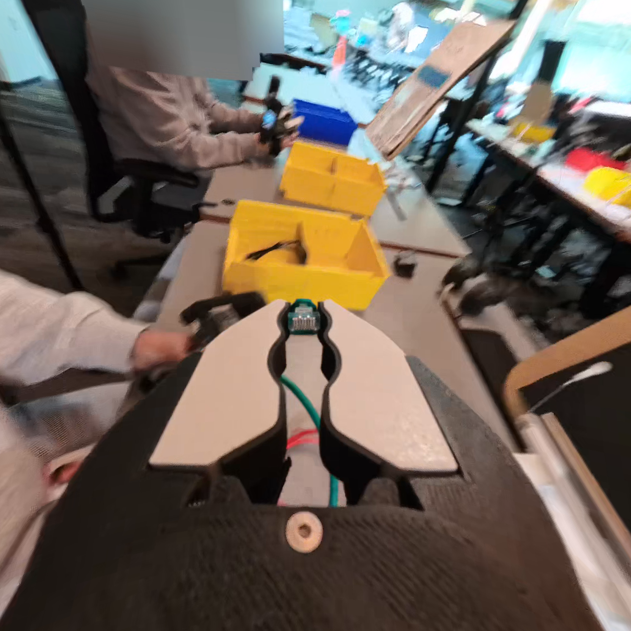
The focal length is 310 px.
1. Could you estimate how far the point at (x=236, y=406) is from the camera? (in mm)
I'd say 76 millimeters.
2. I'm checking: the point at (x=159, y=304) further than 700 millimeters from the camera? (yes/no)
yes
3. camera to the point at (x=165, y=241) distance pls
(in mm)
Close to 1172 millimeters.
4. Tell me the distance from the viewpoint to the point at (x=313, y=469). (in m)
About 0.389 meters from the camera.
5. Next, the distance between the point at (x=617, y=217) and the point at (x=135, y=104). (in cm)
I get 208.2 centimeters.
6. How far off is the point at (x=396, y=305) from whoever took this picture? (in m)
Roughly 0.667 meters.
